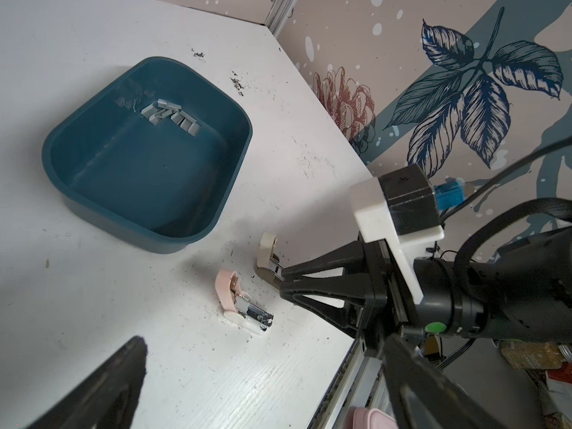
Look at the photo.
The blue tub at pixel (49, 156) is the target. How far do I shift sideways and vertically to align? left 6.9 in; up 1.4 in
What is the depth gap between the gripper fingertips and the blue tub at pixel (49, 156), along the approach direction only? 5.5 in
